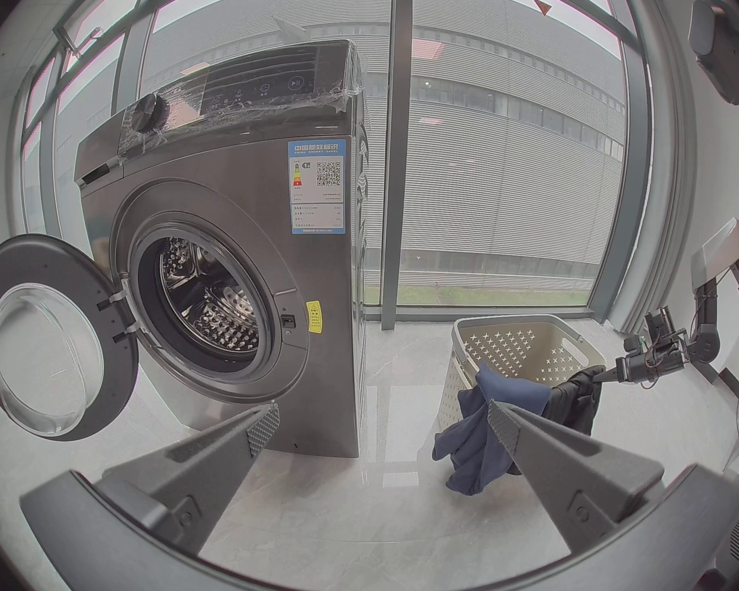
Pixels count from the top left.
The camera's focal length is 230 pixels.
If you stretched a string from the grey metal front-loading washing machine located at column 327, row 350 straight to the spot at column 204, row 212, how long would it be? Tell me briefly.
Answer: Best guess: 27.7 centimeters.
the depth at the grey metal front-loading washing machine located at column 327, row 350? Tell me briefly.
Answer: About 35.5 centimeters from the camera.
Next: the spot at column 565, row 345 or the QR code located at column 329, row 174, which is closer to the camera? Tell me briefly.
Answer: Looks like the QR code located at column 329, row 174.
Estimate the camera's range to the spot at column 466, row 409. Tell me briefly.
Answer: About 41.0 centimeters from the camera.
